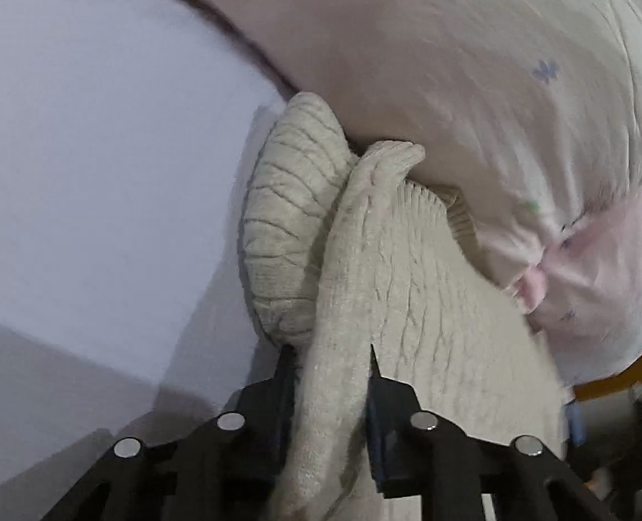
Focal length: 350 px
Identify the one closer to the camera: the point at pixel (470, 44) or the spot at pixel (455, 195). The point at pixel (470, 44).
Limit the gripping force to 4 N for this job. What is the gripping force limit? The gripping force limit is 4 N.
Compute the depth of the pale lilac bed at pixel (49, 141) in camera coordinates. Roughly 7.8 centimeters.
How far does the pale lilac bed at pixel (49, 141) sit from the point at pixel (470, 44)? Roughly 19.1 centimeters.
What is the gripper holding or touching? A cream knitted fabric item
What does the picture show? A black two-jawed gripper is at a cream knitted fabric item lying on a pale lilac surface, beside puffy pale pink fabric with small printed motifs.
